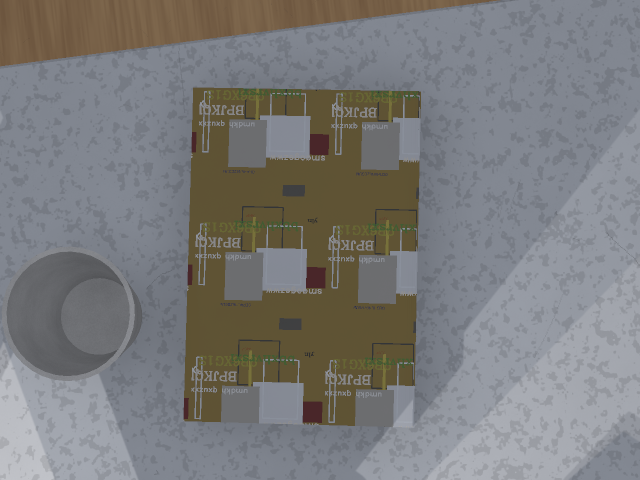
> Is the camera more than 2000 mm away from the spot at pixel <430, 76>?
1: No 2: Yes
1: No
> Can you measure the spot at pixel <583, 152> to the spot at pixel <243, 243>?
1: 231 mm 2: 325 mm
1: 231 mm
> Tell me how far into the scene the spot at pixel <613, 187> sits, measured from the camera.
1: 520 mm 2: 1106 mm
2: 1106 mm
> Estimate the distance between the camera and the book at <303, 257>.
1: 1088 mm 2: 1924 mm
1: 1088 mm
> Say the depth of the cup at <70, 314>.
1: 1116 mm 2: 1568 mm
1: 1116 mm
